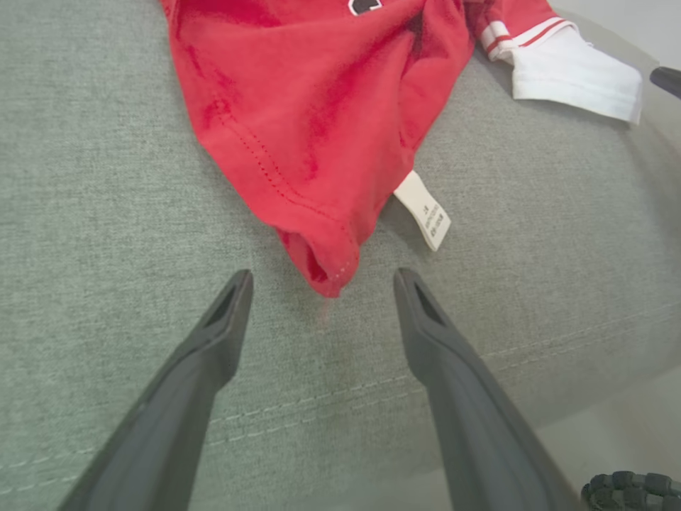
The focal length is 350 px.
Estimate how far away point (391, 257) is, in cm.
15.3
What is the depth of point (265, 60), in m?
0.159
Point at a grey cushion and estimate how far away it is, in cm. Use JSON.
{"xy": [8, 249], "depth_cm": 11.1}
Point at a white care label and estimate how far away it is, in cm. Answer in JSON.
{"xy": [425, 209], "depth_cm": 16.1}
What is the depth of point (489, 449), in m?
0.061
